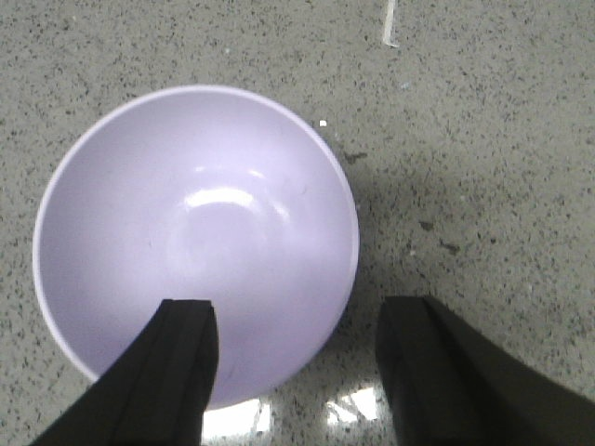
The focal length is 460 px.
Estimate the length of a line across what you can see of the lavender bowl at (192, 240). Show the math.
Real size ≈ 13.4 cm
Edge pixels: (40, 203), (353, 280)
Size in the image = √((353 - 40)² + (280 - 203)²) = 322 px
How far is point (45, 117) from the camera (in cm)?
26.5
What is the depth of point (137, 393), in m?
0.08
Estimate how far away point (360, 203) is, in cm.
25.4
